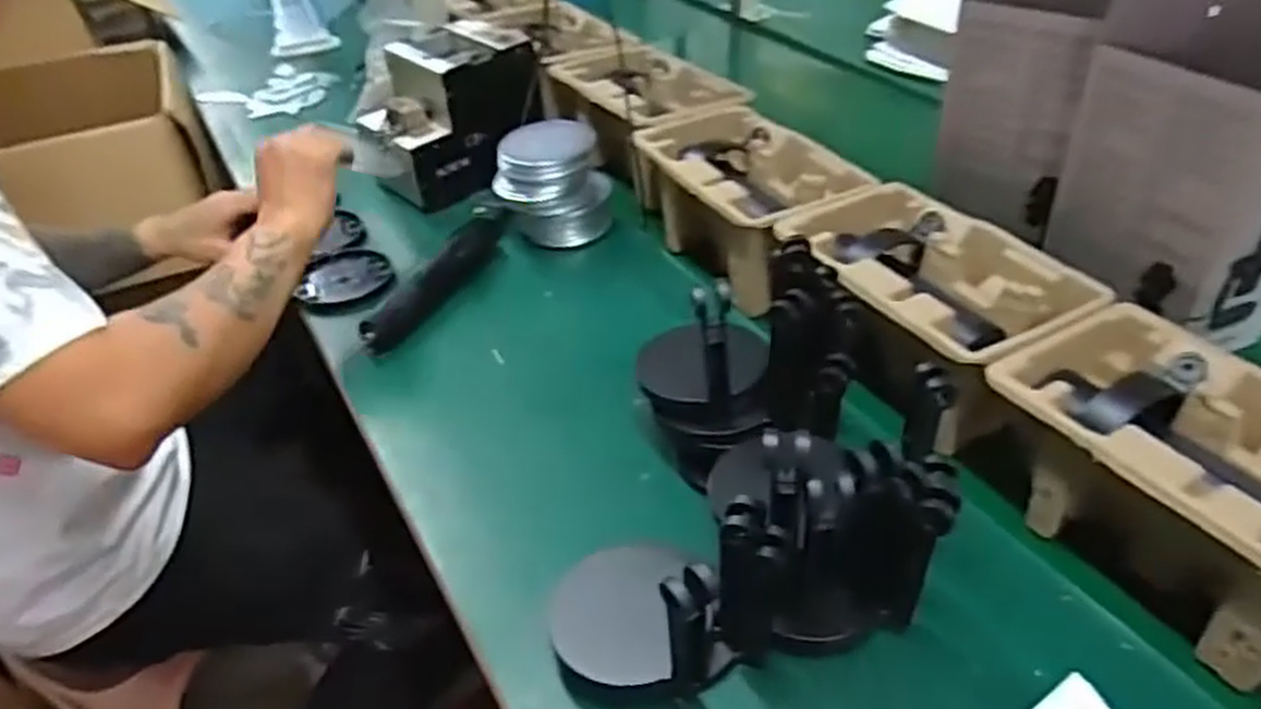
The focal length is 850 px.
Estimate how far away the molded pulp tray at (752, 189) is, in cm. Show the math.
Edges: (633, 137), (878, 183)
Real size ≈ 24.8 cm
Apparent size = √((878 - 633)² + (183 - 137)²) = 249 px
Depth = focal length · real size / apparent size = 850 · 24.8 / 249 = 84.7 cm
